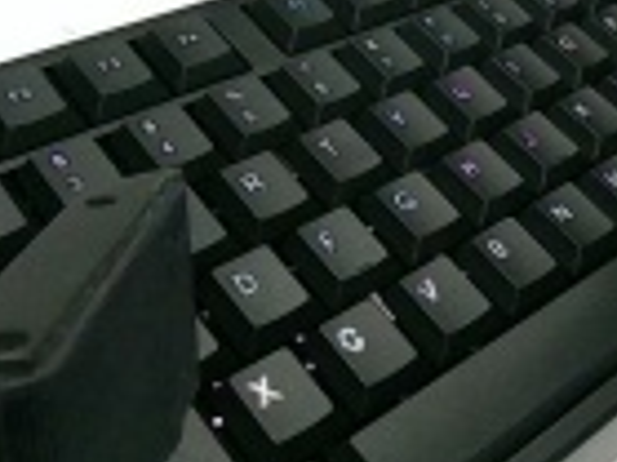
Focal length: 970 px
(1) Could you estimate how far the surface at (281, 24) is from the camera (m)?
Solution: The depth is 0.219 m.
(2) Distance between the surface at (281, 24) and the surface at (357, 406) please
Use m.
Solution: Roughly 0.094 m.
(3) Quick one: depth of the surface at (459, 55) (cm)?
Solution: 22.4 cm, roughly.
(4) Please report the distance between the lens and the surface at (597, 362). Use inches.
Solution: Estimated at 7.0 in.
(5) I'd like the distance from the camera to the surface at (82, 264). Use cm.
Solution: Somewhere near 8.4 cm.
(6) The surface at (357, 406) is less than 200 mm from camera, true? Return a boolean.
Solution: true
